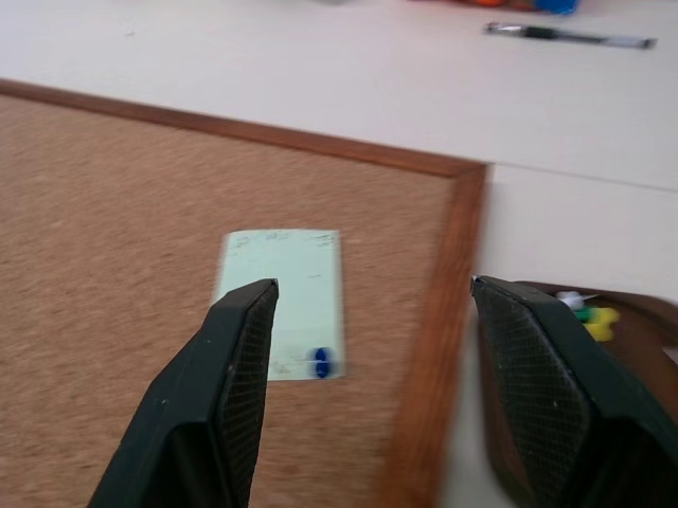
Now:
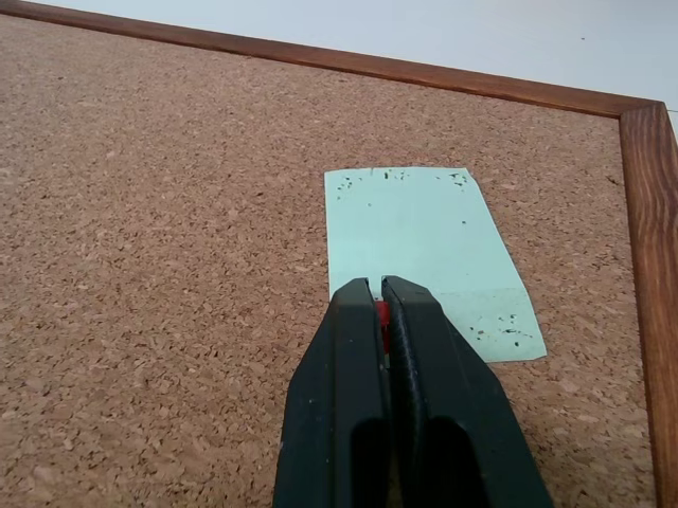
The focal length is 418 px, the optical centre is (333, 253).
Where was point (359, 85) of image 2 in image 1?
[261, 154]
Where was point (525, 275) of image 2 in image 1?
[348, 311]
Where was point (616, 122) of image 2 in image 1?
[452, 181]
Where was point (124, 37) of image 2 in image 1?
[75, 110]
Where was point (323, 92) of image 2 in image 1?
[232, 161]
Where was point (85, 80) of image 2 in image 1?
[40, 155]
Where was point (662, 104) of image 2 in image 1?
[492, 165]
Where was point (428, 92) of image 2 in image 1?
[313, 159]
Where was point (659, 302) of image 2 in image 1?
[430, 327]
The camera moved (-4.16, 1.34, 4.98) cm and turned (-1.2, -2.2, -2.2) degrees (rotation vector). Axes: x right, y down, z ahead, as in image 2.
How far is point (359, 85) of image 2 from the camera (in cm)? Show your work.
Same point in image 1: (261, 154)
Lens distortion: small
Without the rotation = (261, 154) rotated by (1.2, 2.2, 2.2) degrees = (281, 143)
Parallax in x = 281 − 359 = -78 px
Pixels from centre = 281 − 333 = -52 px
Depth = (focal length × move right − pixels from centre × move ahead) ÷ parallax = (418 × (-4.16) − (-52) × 4.98) ÷ (-78) = (-1738.88 − (-258.96)) ÷ (-78) = -1479.92 ÷ (-78) = 19.0 cm
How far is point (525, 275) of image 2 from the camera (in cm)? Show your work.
Same point in image 1: (348, 311)
Lens distortion: small
Without the rotation = (348, 311) rotated by (1.2, 2.2, 2.2) degrees = (362, 303)
Parallax in x = 362 − 525 = -163 px
Pixels from centre = 362 − 333 = 29 px
Depth = (focal length × move right − pixels from centre × move ahead) ÷ parallax = (418 × (-4.16) − 29 × 4.98) ÷ (-163) = (-1738.88 − 144.42) ÷ (-163) = -1883.3 ÷ (-163) = 11.6 cm
